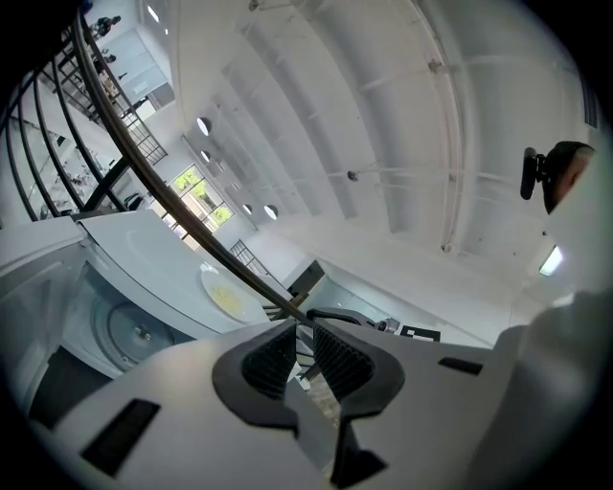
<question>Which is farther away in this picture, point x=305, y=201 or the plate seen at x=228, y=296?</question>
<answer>point x=305, y=201</answer>
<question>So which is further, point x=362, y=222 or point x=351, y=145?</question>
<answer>point x=362, y=222</answer>
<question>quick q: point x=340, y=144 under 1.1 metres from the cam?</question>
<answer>nope</answer>
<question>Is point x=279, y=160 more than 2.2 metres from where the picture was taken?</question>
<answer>yep</answer>
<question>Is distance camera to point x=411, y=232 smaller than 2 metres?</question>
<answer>nope</answer>
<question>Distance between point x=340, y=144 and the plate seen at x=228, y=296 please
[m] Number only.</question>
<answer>3.24</answer>
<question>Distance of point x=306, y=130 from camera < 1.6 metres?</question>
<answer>nope</answer>
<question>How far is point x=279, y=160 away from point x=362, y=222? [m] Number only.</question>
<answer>2.95</answer>
